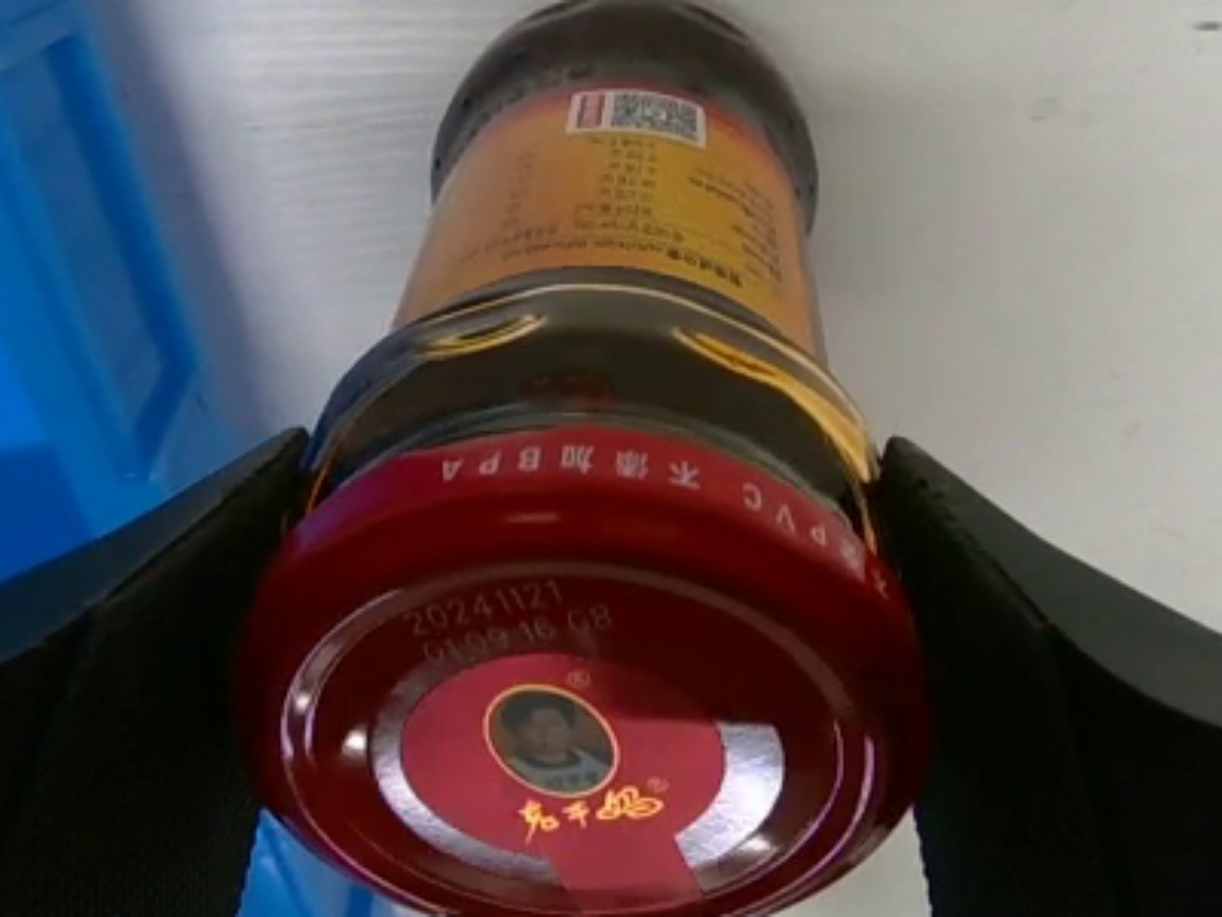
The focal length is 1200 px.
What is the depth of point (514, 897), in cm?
12.1
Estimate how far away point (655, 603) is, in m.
0.100
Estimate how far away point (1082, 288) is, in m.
0.251
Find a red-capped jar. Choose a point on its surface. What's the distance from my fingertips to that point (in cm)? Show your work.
Where the fingertips would meet: pixel (597, 466), depth ~ 14.9 cm
Red-capped jar: pixel (581, 652), depth ~ 10.3 cm
Ahead = object depth - fingertip depth = 10.3 - 14.9 = -4.6 cm
Right of the fingertips ~ 0.1 cm
Down from the fingertips ~ 1.1 cm
Total distance = sqrt(ahead**2 + right**2 + down**2) = sqrt((-4.6)**2 + 0.1**2 + 1.1**2) = 4.7 cm
